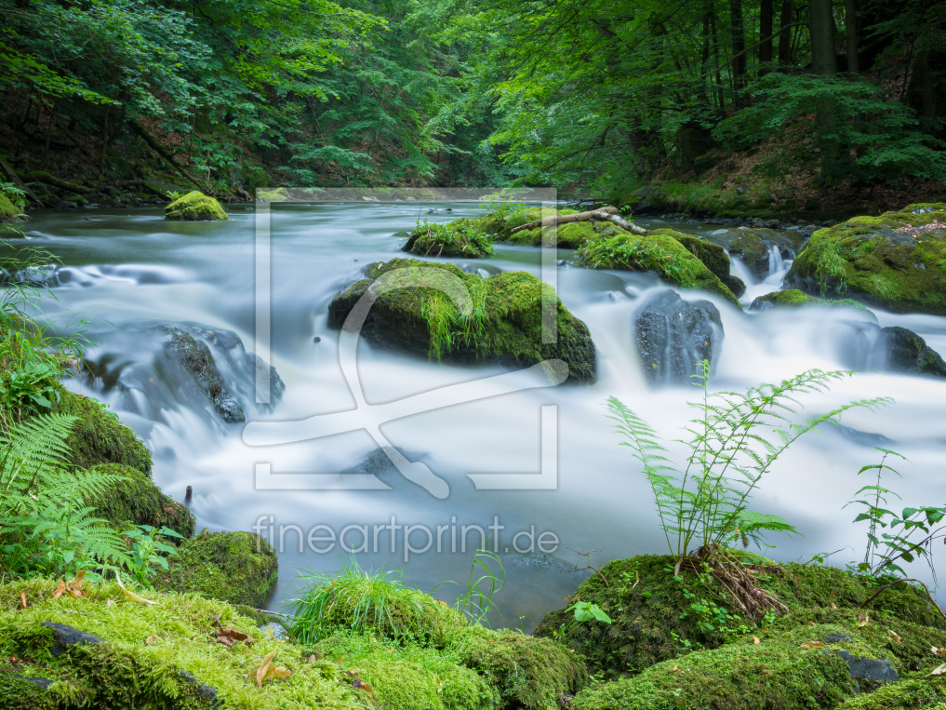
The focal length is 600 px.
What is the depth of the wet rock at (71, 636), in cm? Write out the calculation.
Edge pixels: (50, 653), (100, 637)
Real size ≈ 11.7 cm
Size in the image = √((100 − 50)² + (653 − 637)²) = 52 px
Distance from the camera = focal length × real size ÷ size in the image = 600 × 11.7 ÷ 52 = 135.0 cm
